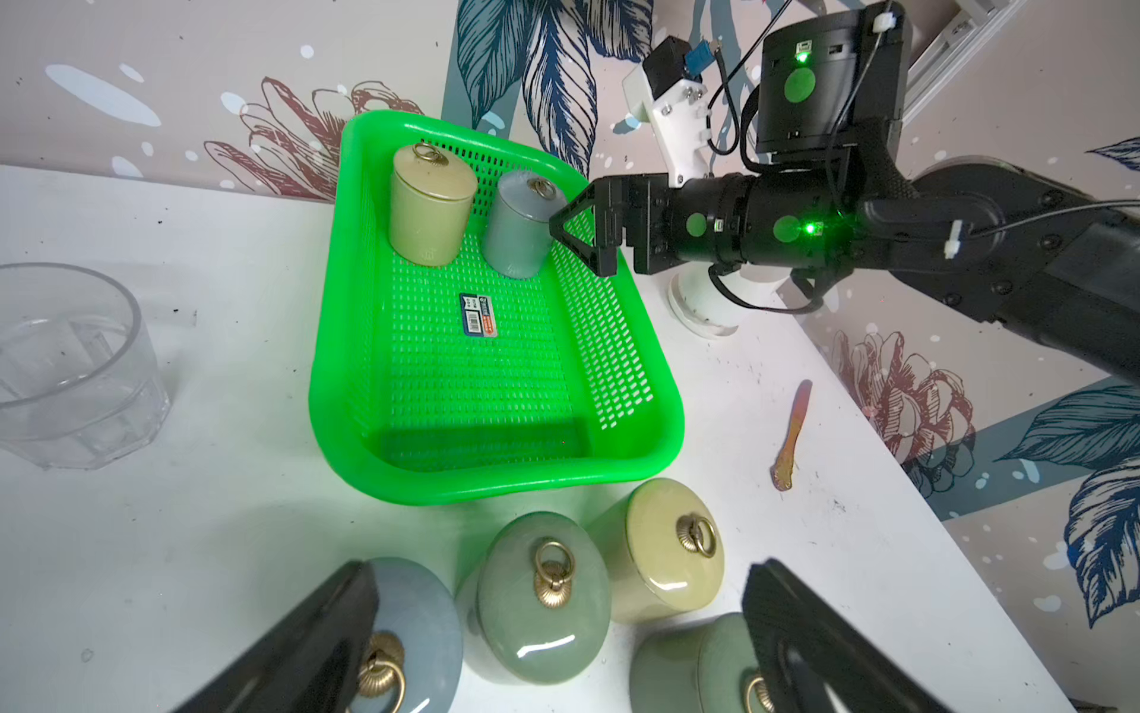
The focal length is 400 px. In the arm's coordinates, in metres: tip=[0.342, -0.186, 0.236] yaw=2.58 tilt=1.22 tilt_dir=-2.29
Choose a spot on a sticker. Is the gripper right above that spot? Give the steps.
Sticker: at (481, 325)
Spot straight below the gripper: (452, 648)
Error right in the picture: about -0.004 m
Error up in the picture: about 0.265 m
Picture right, in the arm's axes = (cos(yaw), sin(yaw)) = (cos(2.58), sin(2.58)) = (-0.846, 0.533)
Picture up, in the arm's axes = (-sin(yaw), cos(yaw)) = (-0.533, -0.846)
Move = error right * picture right + error up * picture up = -0.004 * (-0.846, 0.533) + 0.265 * (-0.533, -0.846) = (-0.138, -0.226) m
New position = tip + move = (0.342, -0.186) + (-0.138, -0.226) = (0.204, -0.412) m
Distance to move = sqrt((-0.138)^2 + (-0.226)^2) = 0.265 m
Lined up (within 0.02 m)? 0.265 >= 0.02, so no
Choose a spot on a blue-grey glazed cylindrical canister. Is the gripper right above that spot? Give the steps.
Blue-grey glazed cylindrical canister: at (528, 199)
Spot straight below the gripper: (452, 648)
Error right in the picture: about 0.010 m
Error up in the picture: about 0.357 m
Picture right, in the arm's axes = (cos(yaw), sin(yaw)) = (cos(2.58), sin(2.58)) = (-0.846, 0.533)
Picture up, in the arm's axes = (-sin(yaw), cos(yaw)) = (-0.533, -0.846)
Move = error right * picture right + error up * picture up = 0.010 * (-0.846, 0.533) + 0.357 * (-0.533, -0.846) = (-0.199, -0.297) m
New position = tip + move = (0.342, -0.186) + (-0.199, -0.297) = (0.143, -0.483) m
Distance to move = sqrt((-0.199)^2 + (-0.297)^2) = 0.358 m
Lined up (within 0.02 m)? 0.358 >= 0.02, so no
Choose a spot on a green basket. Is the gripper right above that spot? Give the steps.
Green basket: at (449, 417)
Spot straight below the gripper: (452, 648)
Error right in the picture: about -0.016 m
Error up in the picture: about 0.161 m
Picture right, in the arm's axes = (cos(yaw), sin(yaw)) = (cos(2.58), sin(2.58)) = (-0.846, 0.533)
Picture up, in the arm's axes = (-sin(yaw), cos(yaw)) = (-0.533, -0.846)
Move = error right * picture right + error up * picture up = -0.016 * (-0.846, 0.533) + 0.161 * (-0.533, -0.846) = (-0.072, -0.145) m
New position = tip + move = (0.342, -0.186) + (-0.072, -0.145) = (0.270, -0.331) m
Distance to move = sqrt((-0.072)^2 + (-0.145)^2) = 0.162 m
Lined up (within 0.02 m)? 0.162 >= 0.02, so no
